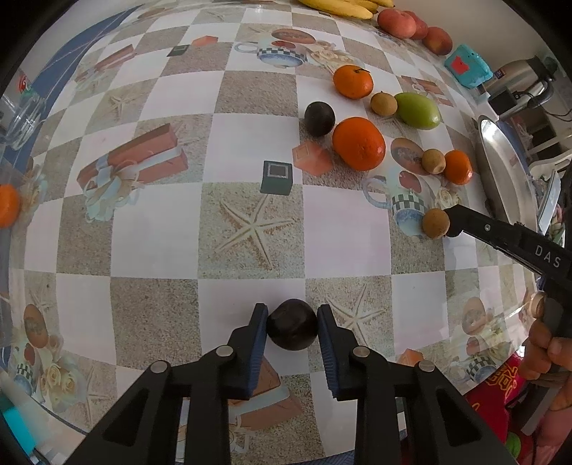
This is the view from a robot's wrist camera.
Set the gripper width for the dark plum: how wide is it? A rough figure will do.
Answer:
Approximately 28 millimetres.
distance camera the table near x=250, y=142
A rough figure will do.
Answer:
It's about 140 millimetres away.
